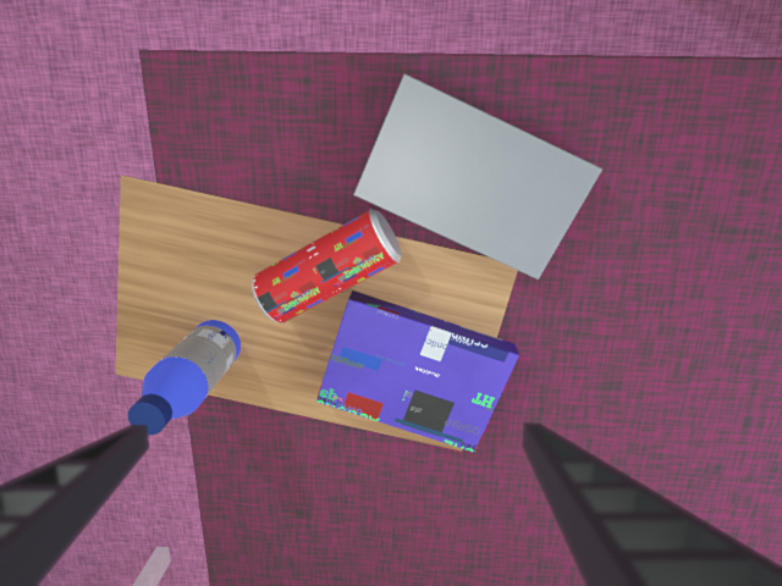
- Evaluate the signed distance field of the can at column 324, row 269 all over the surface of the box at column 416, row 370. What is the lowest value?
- Approx. 0.9 centimeters
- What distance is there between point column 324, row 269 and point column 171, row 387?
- Approx. 15.9 centimeters
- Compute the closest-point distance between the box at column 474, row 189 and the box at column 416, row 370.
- Approx. 7.6 centimeters
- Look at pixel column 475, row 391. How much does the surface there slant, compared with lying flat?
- Approx. 0 degrees
